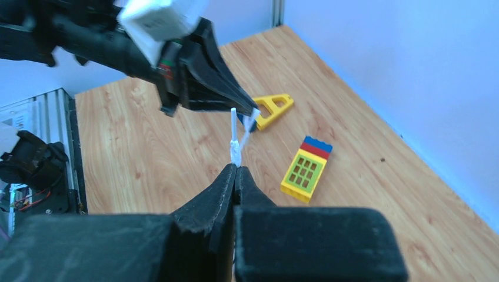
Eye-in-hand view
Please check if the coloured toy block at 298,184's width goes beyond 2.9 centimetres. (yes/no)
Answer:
yes
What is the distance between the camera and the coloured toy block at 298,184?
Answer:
Looks like 50.6 centimetres.
